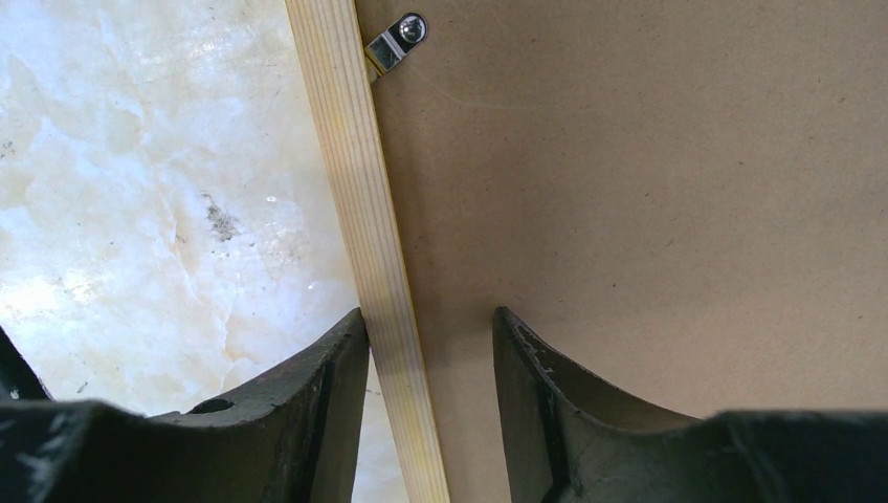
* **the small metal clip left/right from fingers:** 0.6 cm left
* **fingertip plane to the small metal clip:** 3.6 cm
